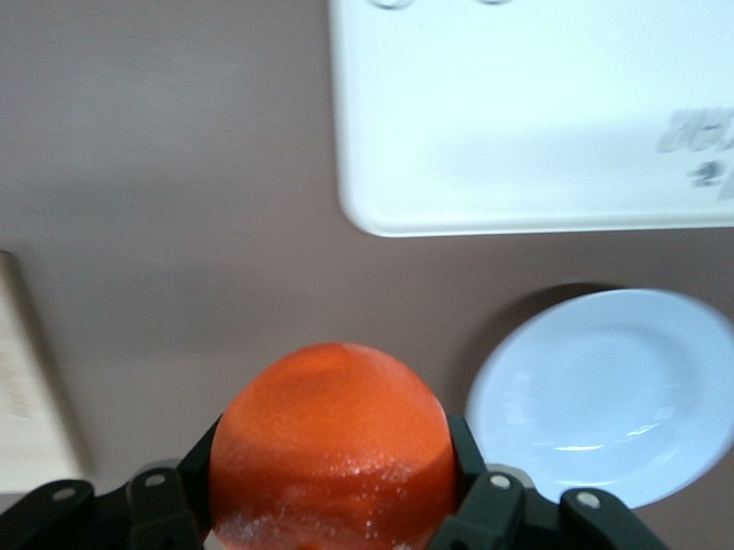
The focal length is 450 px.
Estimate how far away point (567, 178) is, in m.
0.331
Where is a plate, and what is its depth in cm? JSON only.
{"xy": [604, 394], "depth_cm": 38.9}
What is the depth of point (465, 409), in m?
0.409
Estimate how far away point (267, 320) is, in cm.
38.0
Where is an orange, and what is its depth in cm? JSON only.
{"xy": [333, 453], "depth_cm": 11.0}
